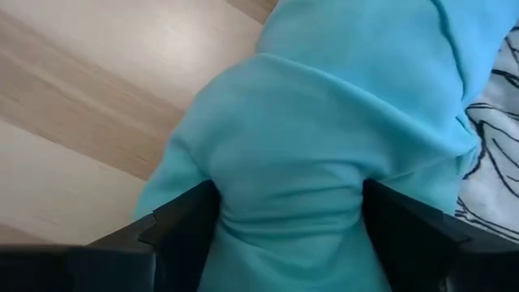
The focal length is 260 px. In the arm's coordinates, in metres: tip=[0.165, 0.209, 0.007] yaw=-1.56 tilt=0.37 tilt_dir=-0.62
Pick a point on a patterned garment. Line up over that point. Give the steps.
Patterned garment: pixel (489, 195)
Going straight down, the gripper lands at: (288, 192)
Offset right in the image ~ 0.079 m
Offset up in the image ~ 0.000 m
Image right, in the arm's axes = (cos(yaw), sin(yaw)) = (cos(-1.56), sin(-1.56)) = (0.011, -1.000)
Image up, in the arm's axes = (-sin(yaw), cos(yaw)) = (1.000, 0.011)
Move = offset right * image right + offset up * image up = 0.079 * (0.011, -1.000) + 0.000 * (1.000, 0.011) = (0.001, -0.079) m
Goal = tip + move = (0.165, 0.209) + (0.001, -0.079) = (0.166, 0.130) m
Distance to move = sqrt(0.001**2 + (-0.079)**2) = 0.079 m
Lined up to begin with (within 0.02 m)? 0.079 >= 0.02, so no
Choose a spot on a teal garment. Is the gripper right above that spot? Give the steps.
Teal garment: pixel (332, 113)
Going straight down, the gripper lands at: (288, 192)
Offset right in the image ~ 0.006 m
Offset up in the image ~ 0.032 m
Image right, in the arm's axes = (cos(yaw), sin(yaw)) = (cos(-1.56), sin(-1.56)) = (0.011, -1.000)
Image up, in the arm's axes = (-sin(yaw), cos(yaw)) = (1.000, 0.011)
Move = offset right * image right + offset up * image up = 0.006 * (0.011, -1.000) + 0.032 * (1.000, 0.011) = (0.032, -0.006) m
Goal = tip + move = (0.165, 0.209) + (0.032, -0.006) = (0.197, 0.203) m
Distance to move = sqrt(0.032**2 + (-0.006)**2) = 0.033 m
Lined up (within 0.02 m)? 0.033 >= 0.02, so no
